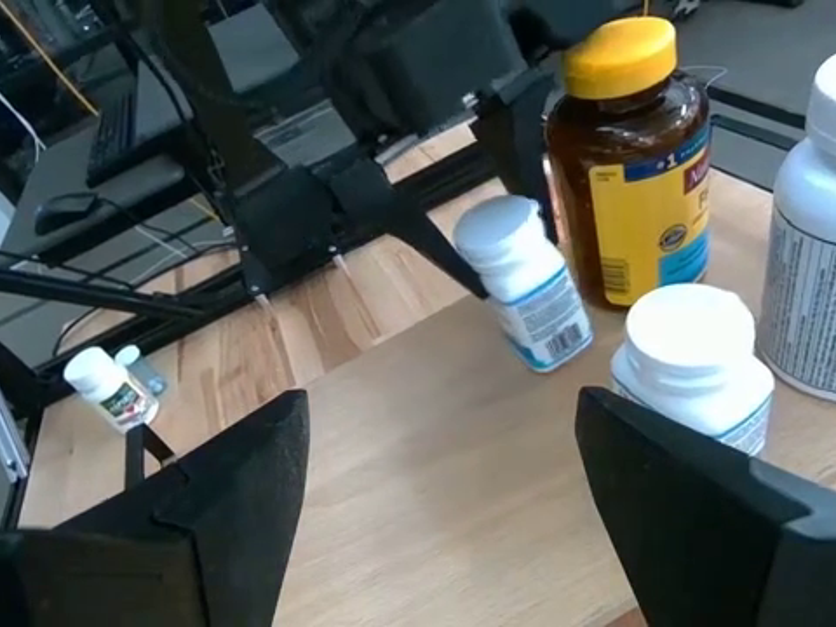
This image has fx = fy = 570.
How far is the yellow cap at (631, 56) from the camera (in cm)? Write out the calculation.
Real size ≈ 4.3 cm
Edge pixels: (565, 62), (676, 53)
Size in pixels = √((676 - 565)² + (62 - 53)²) = 111 px
Depth = focal length · real size / size in pixels = 570 · 4.3 / 111 = 22.1 cm
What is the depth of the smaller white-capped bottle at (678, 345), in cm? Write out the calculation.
Real size ≈ 5.1 cm
Edge pixels: (626, 322), (773, 388)
Size in pixels = √((773 - 626)² + (388 - 322)²) = 161 px
Depth = focal length · real size / size in pixels = 570 · 5.1 / 161 = 18.1 cm
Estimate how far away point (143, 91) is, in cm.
116.2
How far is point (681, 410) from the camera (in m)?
0.19
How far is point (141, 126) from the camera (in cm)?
101.4
